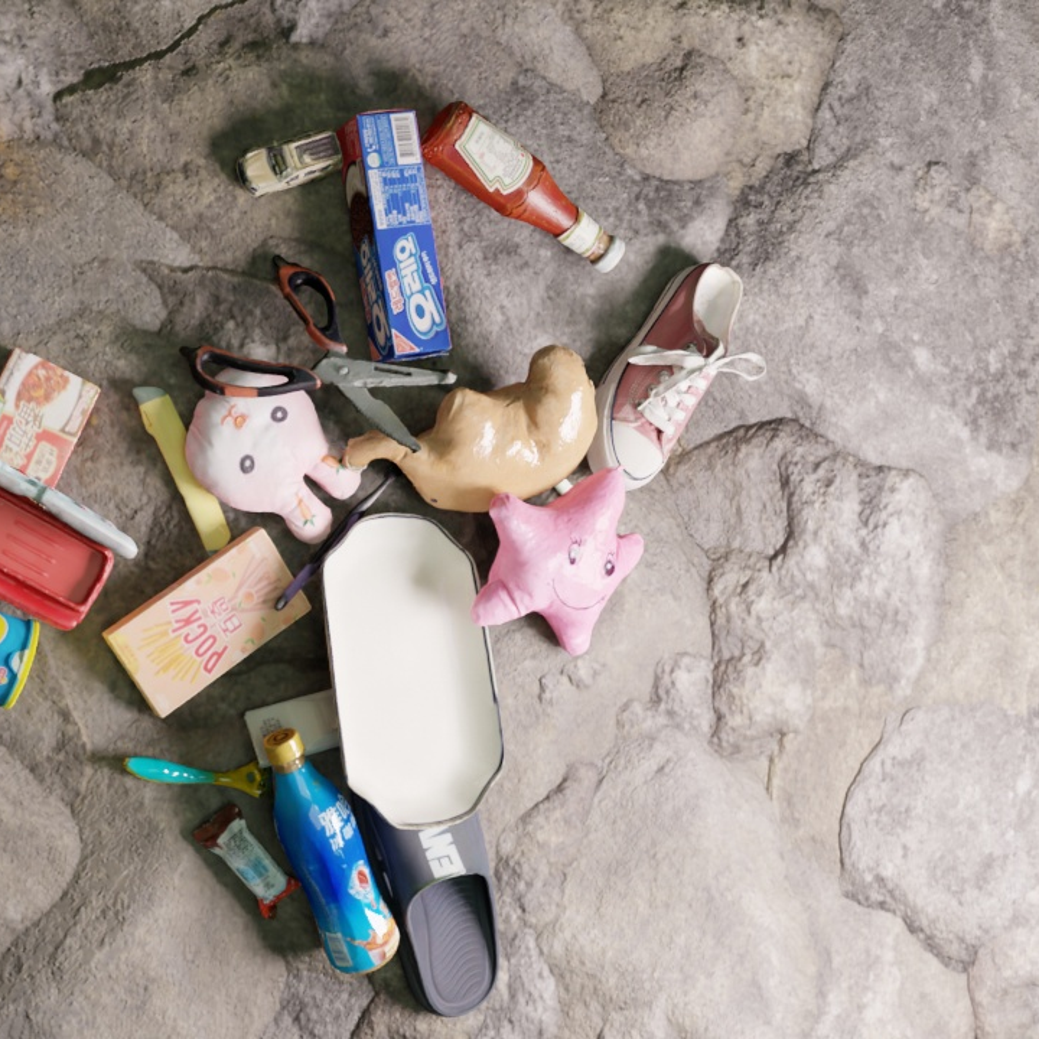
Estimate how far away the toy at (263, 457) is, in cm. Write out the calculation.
Edges: (301, 368), (302, 542)
Real size across the view: about 14.4 cm
Size in pixels = sqrt((302 - 301)^2 + (542 - 368)^2) = 174 px
Focal length: about 1320 px
Distance from the camera = focal length * real size / size in pixels = 1320 * 14.4 / 174 = 109.2 cm
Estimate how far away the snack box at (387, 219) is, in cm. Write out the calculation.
Edges: (373, 111), (411, 360)
Real size across the view: about 21.5 cm
Size in pixels = sqrt((411 - 373)^2 + (360 - 111)^2) = 252 px
Distance from the camera = focal length * real size / size in pixels = 1320 * 21.5 / 252 = 112.6 cm
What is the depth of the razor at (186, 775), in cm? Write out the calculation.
Edges: (126, 769), (266, 777)
Real size across the view: about 11.6 cm
Size in pixels = sqrt((266 - 126)^2 + (777 - 769)^2) = 140 px
Distance from the camera = focal length * real size / size in pixels = 1320 * 11.6 / 140 = 109.4 cm
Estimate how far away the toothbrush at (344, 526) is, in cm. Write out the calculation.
Edges: (395, 465), (274, 606)
Real size across the view: about 15.8 cm
Size in pixels = sqrt((395 - 274)^2 + (606 - 465)^2) = 186 px
Distance from the camera = focal length * real size / size in pixels = 1320 * 15.8 / 186 = 112.1 cm
